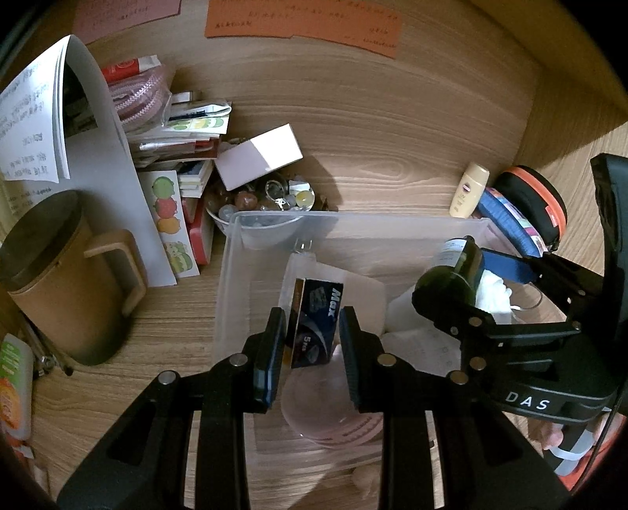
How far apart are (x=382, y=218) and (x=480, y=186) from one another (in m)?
0.238

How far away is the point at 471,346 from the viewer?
85 mm

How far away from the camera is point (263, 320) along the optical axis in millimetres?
190

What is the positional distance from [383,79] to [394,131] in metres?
0.072

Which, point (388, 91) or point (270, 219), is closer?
point (270, 219)

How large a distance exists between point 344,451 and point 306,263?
0.131m

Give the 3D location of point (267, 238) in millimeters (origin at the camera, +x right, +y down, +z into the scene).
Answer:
(-36, -12, 186)

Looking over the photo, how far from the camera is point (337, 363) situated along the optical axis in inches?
4.71

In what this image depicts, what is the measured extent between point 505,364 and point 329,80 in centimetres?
27.9

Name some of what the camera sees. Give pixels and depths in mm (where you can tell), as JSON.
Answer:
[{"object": "brown lidded mug", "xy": [63, 274]}, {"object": "pink round container", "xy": [325, 415], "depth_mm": 96}, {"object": "clear plastic bin", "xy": [275, 220]}, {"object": "pink-white box", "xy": [258, 156], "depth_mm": 187}]

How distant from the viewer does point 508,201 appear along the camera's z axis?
292 millimetres

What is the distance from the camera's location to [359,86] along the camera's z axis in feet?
0.723

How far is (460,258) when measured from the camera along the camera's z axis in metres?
0.130

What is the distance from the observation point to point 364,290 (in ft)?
0.494

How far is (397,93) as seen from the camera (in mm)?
231

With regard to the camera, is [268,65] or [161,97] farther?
[268,65]

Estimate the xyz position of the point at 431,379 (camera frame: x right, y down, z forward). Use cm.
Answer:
(4.1, 4.4, 6.8)

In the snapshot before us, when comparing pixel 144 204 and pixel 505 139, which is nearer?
pixel 144 204
